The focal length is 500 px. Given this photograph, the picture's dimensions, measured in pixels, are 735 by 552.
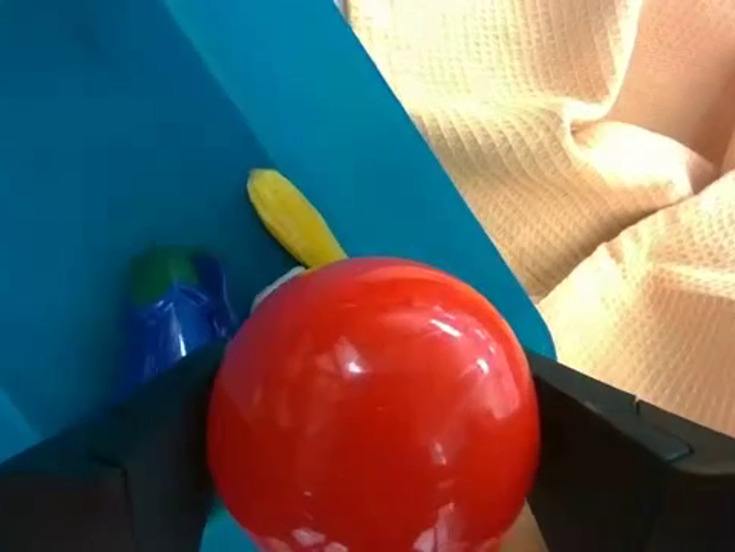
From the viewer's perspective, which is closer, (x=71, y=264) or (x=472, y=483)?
(x=472, y=483)

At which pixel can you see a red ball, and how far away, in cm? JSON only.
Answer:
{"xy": [375, 402], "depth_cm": 6.7}

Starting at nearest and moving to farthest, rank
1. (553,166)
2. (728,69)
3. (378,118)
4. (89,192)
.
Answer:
(378,118) < (89,192) < (553,166) < (728,69)

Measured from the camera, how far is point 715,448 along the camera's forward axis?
67mm

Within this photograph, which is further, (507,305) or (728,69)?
(728,69)

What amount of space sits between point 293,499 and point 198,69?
5.46 inches

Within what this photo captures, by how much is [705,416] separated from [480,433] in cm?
12.6

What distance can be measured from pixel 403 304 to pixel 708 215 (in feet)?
0.582

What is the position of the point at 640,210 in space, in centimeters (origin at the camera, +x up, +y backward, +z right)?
(2.4, -19.5, 10.2)

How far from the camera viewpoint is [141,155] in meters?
0.149

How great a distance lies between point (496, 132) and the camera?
171 millimetres

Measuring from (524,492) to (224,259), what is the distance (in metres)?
0.111

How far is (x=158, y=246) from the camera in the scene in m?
0.148

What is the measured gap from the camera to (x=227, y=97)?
0.521 feet

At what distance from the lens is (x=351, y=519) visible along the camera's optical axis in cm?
6.7

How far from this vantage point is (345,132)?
0.133m

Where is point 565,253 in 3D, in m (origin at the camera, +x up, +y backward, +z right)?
(0.008, -0.194, 0.074)

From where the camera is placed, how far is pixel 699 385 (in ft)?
0.541
